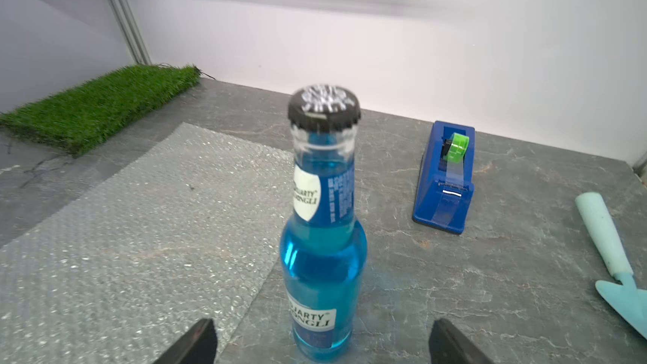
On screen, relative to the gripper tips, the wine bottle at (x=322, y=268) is higher.
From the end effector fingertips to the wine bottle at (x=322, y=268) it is 0.044 m.
